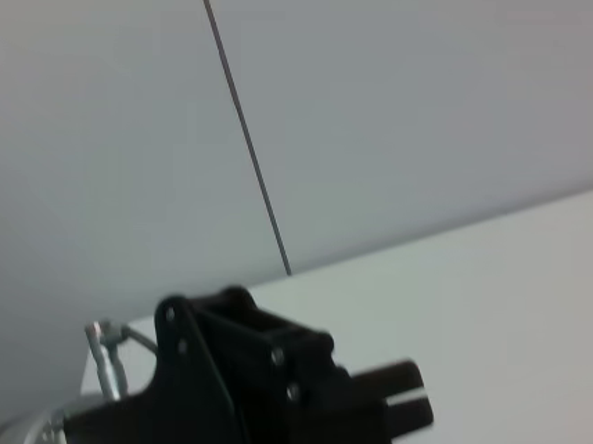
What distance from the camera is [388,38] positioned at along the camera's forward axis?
707 millimetres

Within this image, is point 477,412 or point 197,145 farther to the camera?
point 197,145

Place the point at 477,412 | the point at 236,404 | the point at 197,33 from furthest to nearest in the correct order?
the point at 197,33, the point at 477,412, the point at 236,404

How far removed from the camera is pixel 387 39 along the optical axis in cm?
70.7

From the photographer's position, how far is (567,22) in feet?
2.346

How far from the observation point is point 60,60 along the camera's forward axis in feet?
2.262

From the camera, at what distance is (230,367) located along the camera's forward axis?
205 millimetres

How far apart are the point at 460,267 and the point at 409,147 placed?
12.0 cm

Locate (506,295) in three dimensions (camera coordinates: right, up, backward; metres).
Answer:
(0.158, -0.056, -0.644)

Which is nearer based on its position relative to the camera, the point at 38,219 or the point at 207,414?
the point at 207,414

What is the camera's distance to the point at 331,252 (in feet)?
2.578

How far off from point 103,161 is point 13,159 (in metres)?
0.077

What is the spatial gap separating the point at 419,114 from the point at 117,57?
261 mm

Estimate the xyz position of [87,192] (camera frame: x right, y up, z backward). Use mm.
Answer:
(-185, 26, -740)

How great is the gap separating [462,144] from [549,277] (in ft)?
0.508

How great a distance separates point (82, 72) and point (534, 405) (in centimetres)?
43.6

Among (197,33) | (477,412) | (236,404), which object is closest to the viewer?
(236,404)

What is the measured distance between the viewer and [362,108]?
73.0 centimetres

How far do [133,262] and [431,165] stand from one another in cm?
28.5

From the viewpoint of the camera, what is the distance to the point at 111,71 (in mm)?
697

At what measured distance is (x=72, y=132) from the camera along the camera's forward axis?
28.17 inches

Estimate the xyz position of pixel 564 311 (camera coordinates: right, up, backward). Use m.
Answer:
(0.189, -0.064, -0.606)
